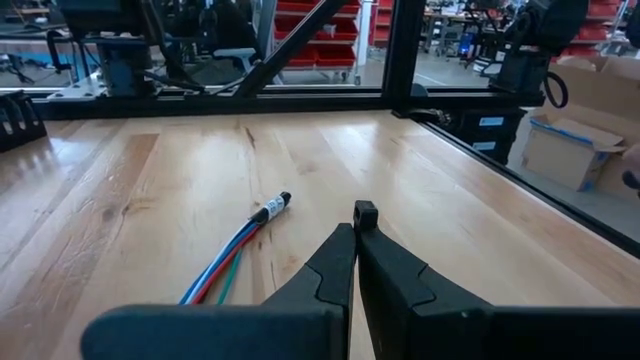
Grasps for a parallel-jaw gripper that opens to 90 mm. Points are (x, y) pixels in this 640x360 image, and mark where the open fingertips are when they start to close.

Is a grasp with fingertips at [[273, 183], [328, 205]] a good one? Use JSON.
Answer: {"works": false, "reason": "misses"}

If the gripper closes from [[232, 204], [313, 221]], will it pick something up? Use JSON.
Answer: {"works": true}

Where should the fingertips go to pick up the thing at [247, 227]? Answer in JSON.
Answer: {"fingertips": [[244, 206], [290, 224]]}

